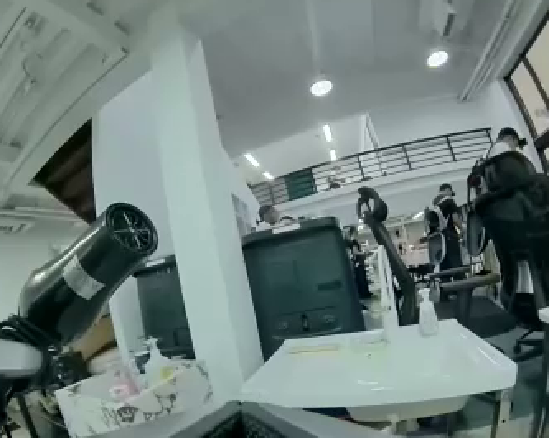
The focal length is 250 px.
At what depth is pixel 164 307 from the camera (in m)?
1.317

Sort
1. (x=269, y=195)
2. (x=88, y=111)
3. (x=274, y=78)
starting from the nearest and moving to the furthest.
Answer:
(x=88, y=111)
(x=274, y=78)
(x=269, y=195)

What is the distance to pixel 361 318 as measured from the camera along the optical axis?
118.1cm

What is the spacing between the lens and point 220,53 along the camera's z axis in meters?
3.863

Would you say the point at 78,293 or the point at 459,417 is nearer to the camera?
the point at 78,293

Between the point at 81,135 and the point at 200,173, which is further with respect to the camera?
the point at 81,135

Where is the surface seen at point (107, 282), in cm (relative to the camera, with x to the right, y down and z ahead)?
(-12.6, 4.3, 16.0)

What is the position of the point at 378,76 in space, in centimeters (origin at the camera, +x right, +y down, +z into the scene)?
(235.0, -328.9, 545.9)

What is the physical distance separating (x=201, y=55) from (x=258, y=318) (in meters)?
1.641

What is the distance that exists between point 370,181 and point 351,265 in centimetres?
560.0

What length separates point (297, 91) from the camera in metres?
5.316

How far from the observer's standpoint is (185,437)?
0.059 meters

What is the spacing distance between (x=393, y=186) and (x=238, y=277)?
19.879 feet

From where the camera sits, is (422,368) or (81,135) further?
(81,135)

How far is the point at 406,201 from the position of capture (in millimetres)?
6000

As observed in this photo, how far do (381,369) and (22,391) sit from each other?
82.8 cm

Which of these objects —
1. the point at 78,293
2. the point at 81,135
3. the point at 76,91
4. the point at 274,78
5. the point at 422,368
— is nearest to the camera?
the point at 78,293

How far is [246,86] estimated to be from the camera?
481.3 centimetres

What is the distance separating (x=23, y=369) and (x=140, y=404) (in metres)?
0.652

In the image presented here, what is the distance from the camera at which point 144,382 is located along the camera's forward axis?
2.807 ft

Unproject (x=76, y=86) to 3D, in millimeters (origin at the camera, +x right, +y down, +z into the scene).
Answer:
(-1452, -1123, 1560)

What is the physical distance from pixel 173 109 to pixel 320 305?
120.0cm

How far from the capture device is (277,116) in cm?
590.3
